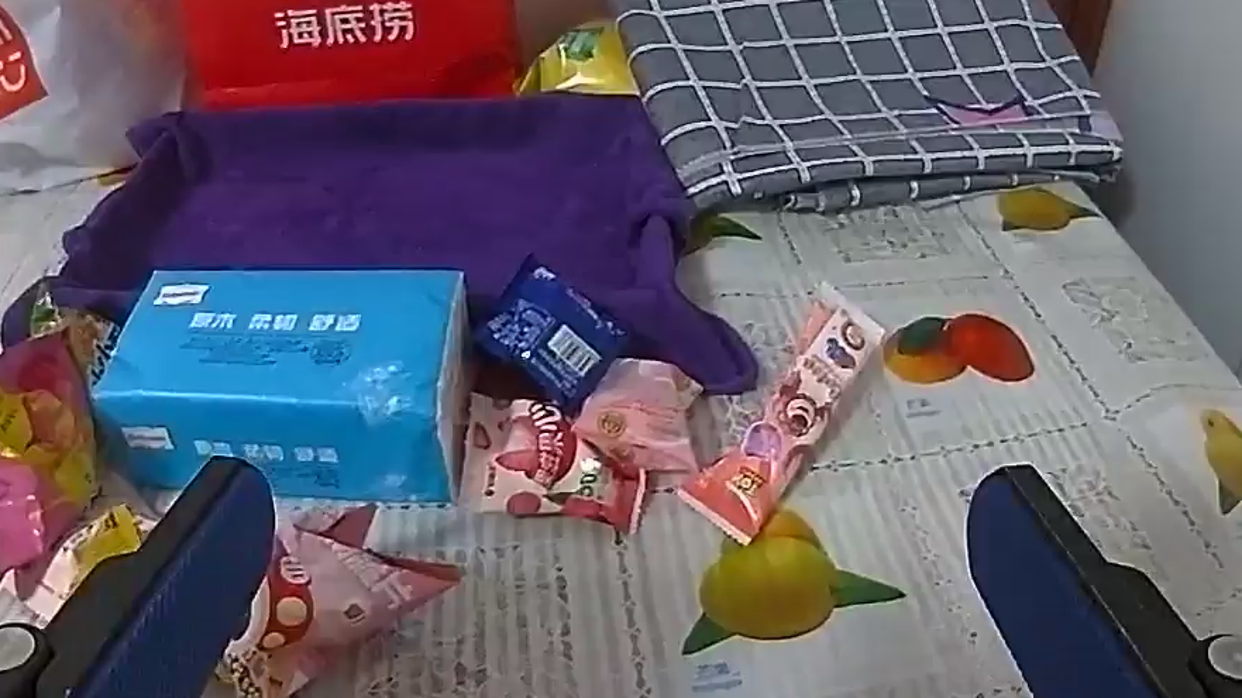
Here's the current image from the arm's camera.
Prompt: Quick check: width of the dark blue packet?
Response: 5.7 cm.

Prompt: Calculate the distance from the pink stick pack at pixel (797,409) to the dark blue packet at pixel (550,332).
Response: 11.0 cm.

